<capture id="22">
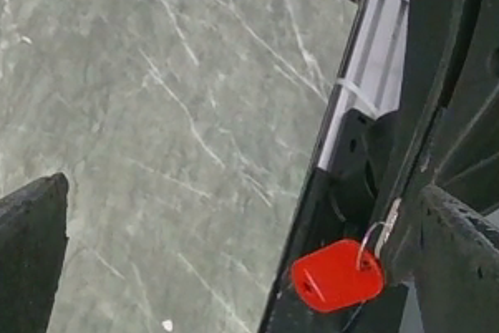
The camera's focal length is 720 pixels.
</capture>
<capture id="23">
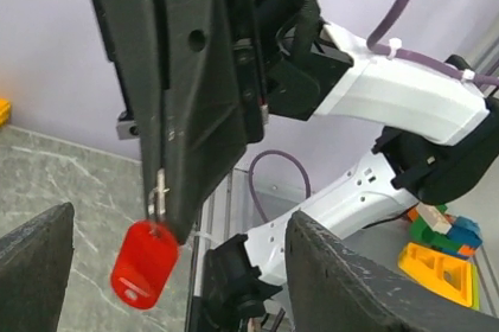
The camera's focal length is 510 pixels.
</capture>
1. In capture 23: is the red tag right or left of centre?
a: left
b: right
a: left
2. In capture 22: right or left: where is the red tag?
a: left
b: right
b: right
